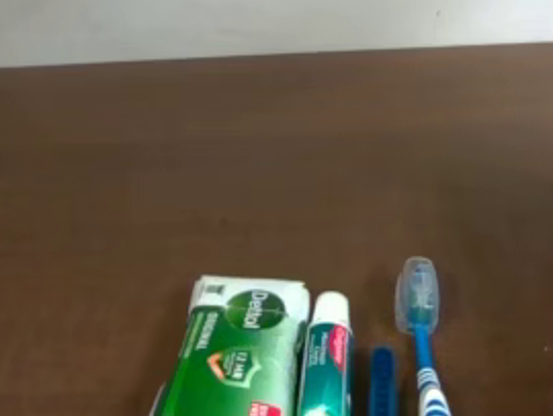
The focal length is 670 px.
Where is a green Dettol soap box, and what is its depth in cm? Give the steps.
Position in the image: (226, 398)
Edges: (176, 363), (298, 378)
Span in the image = sqrt((298 - 176)^2 + (378 - 363)^2) = 123 px
Actual span: about 5.2 cm
Depth = focal length * actual span / span in the image = 670 * 5.2 / 123 = 28.3 cm
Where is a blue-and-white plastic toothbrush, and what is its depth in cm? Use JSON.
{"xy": [418, 283], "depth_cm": 32.5}
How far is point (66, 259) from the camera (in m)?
0.394
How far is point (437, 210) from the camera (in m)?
0.414
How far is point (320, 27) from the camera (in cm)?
61.9
